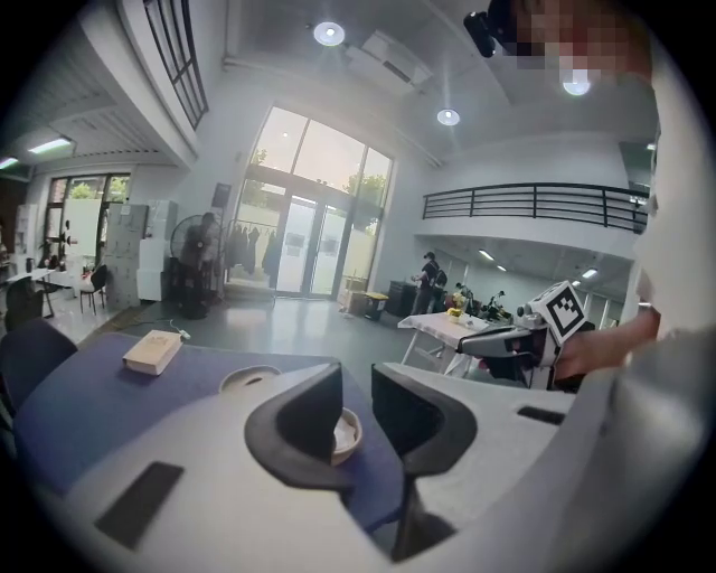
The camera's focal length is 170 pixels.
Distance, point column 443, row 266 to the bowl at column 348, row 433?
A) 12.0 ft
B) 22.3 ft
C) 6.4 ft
B) 22.3 ft
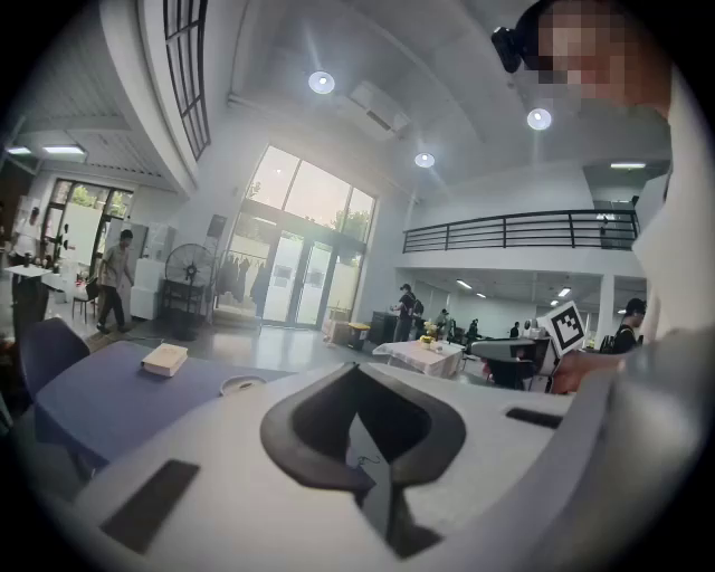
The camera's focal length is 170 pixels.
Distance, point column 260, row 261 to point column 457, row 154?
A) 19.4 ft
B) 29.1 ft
A) 19.4 ft
